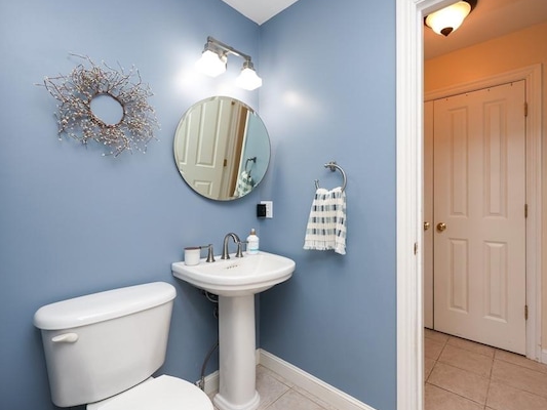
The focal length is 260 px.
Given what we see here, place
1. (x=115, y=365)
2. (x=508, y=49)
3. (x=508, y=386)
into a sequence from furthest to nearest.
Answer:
1. (x=508, y=49)
2. (x=508, y=386)
3. (x=115, y=365)

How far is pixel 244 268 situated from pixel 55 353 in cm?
85

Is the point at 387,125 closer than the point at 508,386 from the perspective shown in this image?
Yes

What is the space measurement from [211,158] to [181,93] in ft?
1.25

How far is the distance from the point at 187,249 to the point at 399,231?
108cm

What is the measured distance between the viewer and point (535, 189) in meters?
1.78

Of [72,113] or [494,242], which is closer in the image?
[72,113]

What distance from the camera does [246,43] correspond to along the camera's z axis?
5.93 feet

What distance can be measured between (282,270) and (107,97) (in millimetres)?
1129

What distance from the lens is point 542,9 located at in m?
1.65

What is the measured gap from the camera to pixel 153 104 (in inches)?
54.6

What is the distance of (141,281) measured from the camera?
133 centimetres

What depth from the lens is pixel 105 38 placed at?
1253mm

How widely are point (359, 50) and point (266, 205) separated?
3.44 feet

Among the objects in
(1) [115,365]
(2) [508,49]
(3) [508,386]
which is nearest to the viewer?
(1) [115,365]

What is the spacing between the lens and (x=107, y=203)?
48.9 inches

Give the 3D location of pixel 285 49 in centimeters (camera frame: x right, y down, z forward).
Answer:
(8, -100, 171)

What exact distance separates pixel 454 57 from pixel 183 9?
6.99 ft

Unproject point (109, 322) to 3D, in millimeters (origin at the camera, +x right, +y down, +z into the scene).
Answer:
(-606, 437, 1001)

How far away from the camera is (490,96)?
1996 millimetres

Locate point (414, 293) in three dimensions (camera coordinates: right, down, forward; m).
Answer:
(0.64, 0.40, 1.17)

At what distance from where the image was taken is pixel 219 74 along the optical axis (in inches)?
60.9
